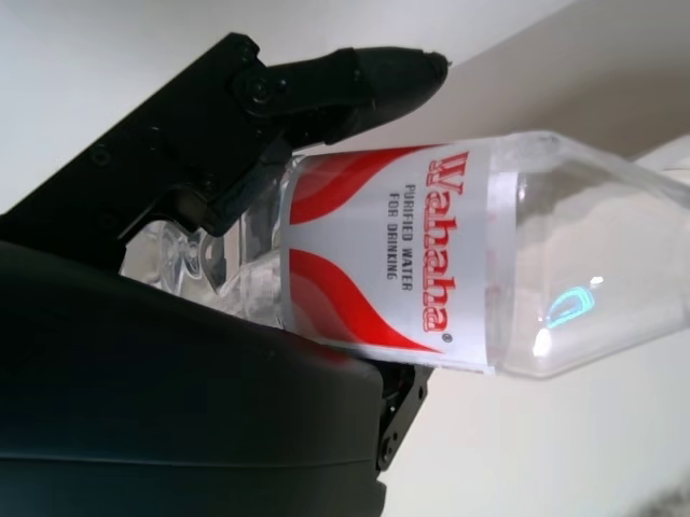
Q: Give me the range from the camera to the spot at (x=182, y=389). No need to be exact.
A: The camera is separated from the spot at (x=182, y=389) by 6 centimeters.
